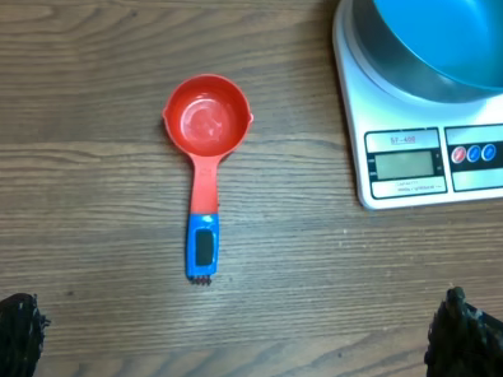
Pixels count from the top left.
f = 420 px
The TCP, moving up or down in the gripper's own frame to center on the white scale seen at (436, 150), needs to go 63 mm down.
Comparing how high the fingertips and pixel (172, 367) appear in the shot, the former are higher.
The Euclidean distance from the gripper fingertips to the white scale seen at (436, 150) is 300 mm.
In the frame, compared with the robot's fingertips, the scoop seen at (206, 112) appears higher.
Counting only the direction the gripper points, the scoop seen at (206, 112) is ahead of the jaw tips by 247 mm.
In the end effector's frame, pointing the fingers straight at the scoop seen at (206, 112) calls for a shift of 29 mm to the left and 31 mm down.
